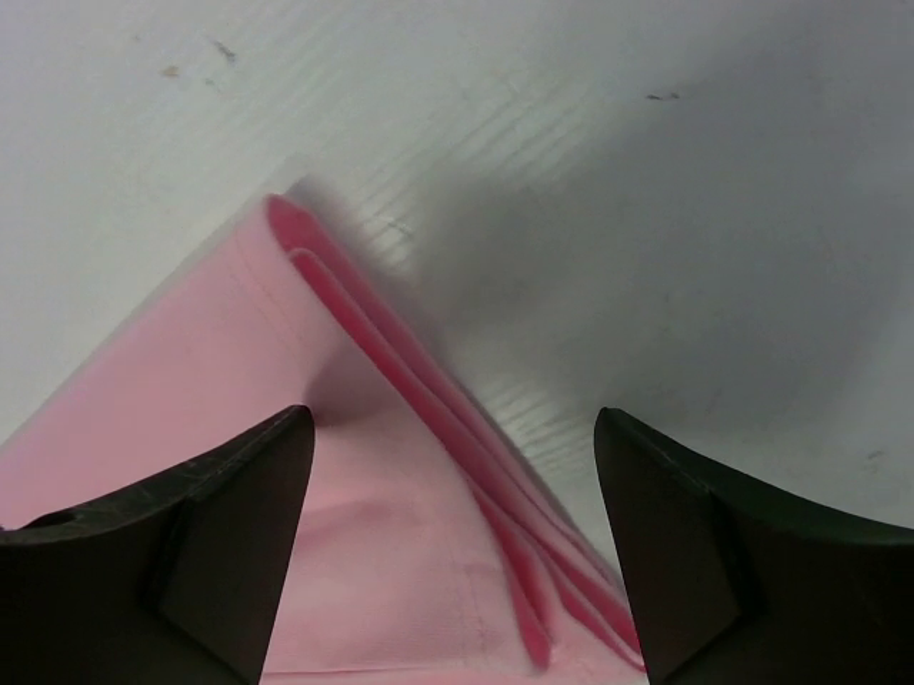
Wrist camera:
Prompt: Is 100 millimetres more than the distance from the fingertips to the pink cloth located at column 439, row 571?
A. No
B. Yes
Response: B.

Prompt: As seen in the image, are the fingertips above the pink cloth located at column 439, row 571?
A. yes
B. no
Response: A.

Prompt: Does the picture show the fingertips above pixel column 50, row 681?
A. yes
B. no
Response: A.

